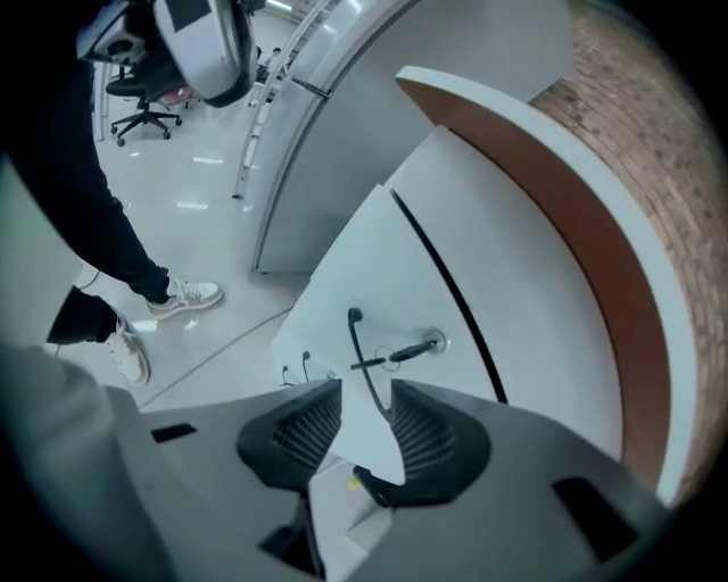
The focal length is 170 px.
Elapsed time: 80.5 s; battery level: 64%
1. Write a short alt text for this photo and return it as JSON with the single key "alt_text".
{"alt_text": "Wide-angle view from a gripper facing white panels with black fittings, with a person's legs at the left"}
2. Please report the distance between the lens and the spot at pixel <324, 144>. [inches]
12.8in
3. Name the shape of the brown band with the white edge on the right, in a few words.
A long curved arc
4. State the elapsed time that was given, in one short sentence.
The elapsed time is 80.5 s.
5. In terms of distance to the camera, which is greater: the spot at pixel <232, 288> or the spot at pixel <428, 337>?
the spot at pixel <232, 288>
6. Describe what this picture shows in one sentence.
A fisheye view past a gripper with dark ribbed fingers shows white panels with black fittings, a curved brown and white edge, and a person in dark trousers and pale sneakers standing on a shiny floor.
7. From this vantage point, how far off is the spot at pixel <370, 429>, in inches?
6.5in
8. Looking at this photo, what's the depth of the thin black handle @ <362, 351>, in inches?
6.8in
